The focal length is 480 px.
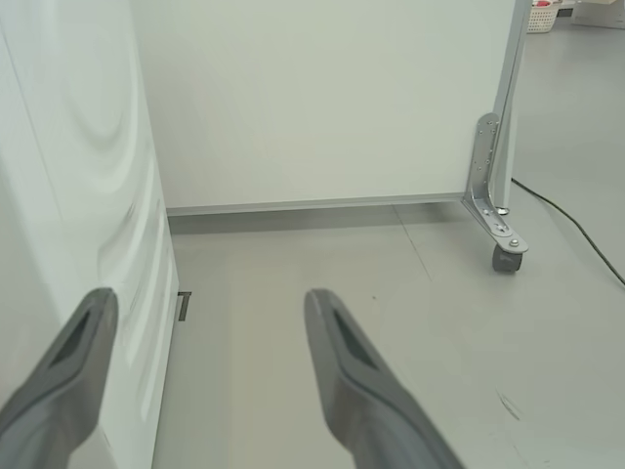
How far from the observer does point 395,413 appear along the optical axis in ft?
0.27

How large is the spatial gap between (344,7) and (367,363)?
82.8 centimetres

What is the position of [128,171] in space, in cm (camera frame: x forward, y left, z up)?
(54.3, 21.5, 7.8)

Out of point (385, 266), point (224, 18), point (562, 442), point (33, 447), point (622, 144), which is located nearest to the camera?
point (33, 447)

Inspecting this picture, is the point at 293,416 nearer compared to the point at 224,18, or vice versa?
the point at 293,416

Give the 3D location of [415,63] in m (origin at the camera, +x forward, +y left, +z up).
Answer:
(0.893, -0.156, 0.277)

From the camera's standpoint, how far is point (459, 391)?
2.278 ft

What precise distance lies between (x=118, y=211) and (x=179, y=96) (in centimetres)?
42.1

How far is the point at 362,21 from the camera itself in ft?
2.77

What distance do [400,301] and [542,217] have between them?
425 millimetres

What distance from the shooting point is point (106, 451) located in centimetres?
39.6

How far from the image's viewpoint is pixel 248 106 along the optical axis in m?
0.87

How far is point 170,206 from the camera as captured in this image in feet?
3.06

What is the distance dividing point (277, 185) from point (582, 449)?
2.015ft

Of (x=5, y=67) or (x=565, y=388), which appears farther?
(x=565, y=388)

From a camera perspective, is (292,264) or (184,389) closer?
(184,389)

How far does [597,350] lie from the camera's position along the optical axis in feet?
2.55

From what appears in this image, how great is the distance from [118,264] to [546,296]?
0.71 meters

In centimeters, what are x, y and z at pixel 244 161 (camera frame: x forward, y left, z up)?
(91.8, 13.2, 13.8)

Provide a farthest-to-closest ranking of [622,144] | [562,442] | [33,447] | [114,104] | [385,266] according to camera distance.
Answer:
[622,144], [385,266], [562,442], [114,104], [33,447]

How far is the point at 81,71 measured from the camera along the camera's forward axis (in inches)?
15.78

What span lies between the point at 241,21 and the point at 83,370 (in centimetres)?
82.1

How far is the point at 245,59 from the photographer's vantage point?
83.6 centimetres
